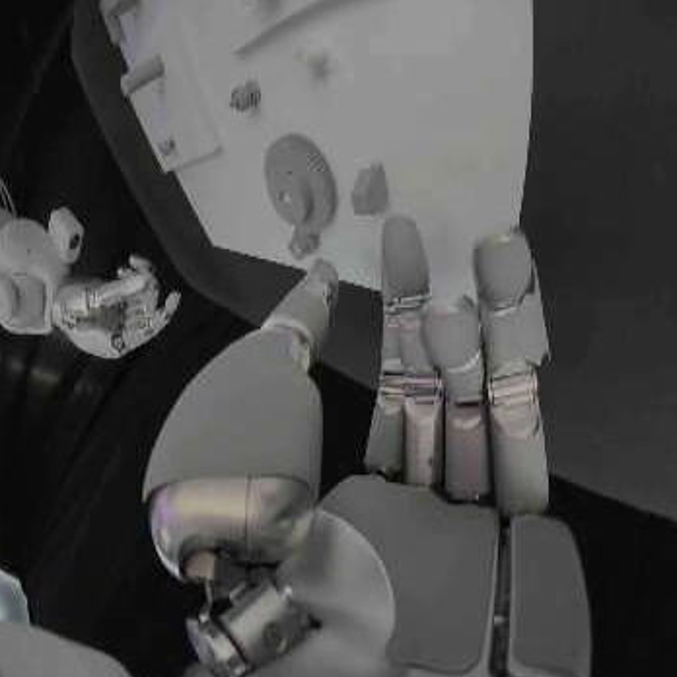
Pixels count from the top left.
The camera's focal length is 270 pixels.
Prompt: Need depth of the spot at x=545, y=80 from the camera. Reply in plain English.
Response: The spot at x=545, y=80 lies at roughly 6.8 cm from the camera.

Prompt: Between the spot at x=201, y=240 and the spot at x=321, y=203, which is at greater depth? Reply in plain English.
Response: Of the spot at x=201, y=240 and the spot at x=321, y=203, the one sitting further away is the spot at x=201, y=240.

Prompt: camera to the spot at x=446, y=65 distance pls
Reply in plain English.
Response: The camera is separated from the spot at x=446, y=65 by 8.7 cm.

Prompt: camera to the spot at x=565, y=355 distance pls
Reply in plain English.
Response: The photo places the spot at x=565, y=355 at a depth of 14.6 cm.

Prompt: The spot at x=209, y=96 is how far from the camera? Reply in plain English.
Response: Seen from the camera, the spot at x=209, y=96 lies at a depth of 16.8 cm.

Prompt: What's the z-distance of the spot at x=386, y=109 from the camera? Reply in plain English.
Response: In camera coordinates, the spot at x=386, y=109 has a depth of 11.6 cm.

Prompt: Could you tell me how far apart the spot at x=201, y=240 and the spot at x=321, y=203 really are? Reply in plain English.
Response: The spot at x=201, y=240 and the spot at x=321, y=203 sit about 31.5 cm from each other.

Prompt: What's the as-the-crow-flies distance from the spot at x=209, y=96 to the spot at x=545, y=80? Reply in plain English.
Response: The distance from the spot at x=209, y=96 to the spot at x=545, y=80 is 22.8 cm.

